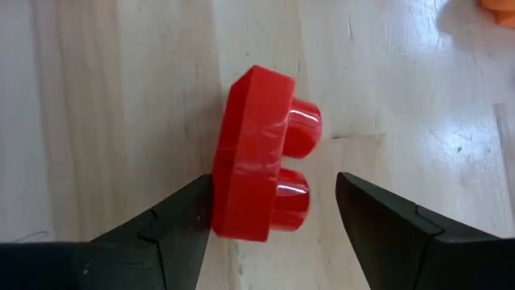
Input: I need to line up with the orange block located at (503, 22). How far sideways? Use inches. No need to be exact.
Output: Right by 6 inches
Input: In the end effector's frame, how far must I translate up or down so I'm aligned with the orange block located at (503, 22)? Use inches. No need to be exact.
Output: Up by 3 inches
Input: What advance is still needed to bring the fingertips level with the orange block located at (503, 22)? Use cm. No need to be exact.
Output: About 10 centimetres
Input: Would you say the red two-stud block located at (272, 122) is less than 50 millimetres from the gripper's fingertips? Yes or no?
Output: Yes
